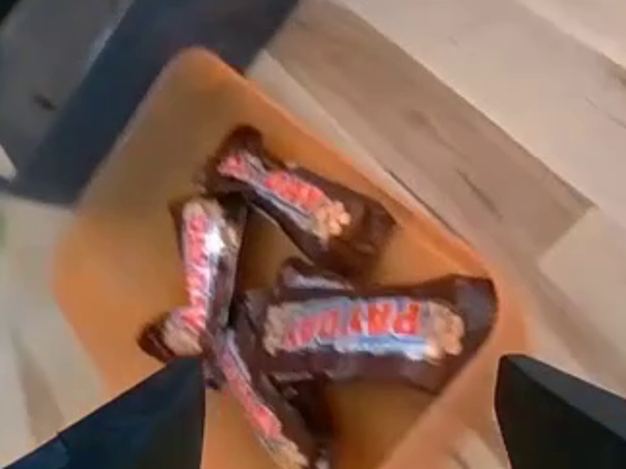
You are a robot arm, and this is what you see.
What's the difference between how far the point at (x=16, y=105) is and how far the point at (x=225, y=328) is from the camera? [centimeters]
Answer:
approximately 13 centimetres
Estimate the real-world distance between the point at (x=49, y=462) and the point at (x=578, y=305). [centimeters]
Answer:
approximately 20 centimetres
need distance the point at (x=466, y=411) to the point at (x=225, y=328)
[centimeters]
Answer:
approximately 12 centimetres
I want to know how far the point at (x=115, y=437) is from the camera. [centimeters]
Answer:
approximately 7 centimetres
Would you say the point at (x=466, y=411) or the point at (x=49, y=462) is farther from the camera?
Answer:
the point at (x=466, y=411)
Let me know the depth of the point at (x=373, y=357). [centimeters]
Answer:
approximately 20 centimetres
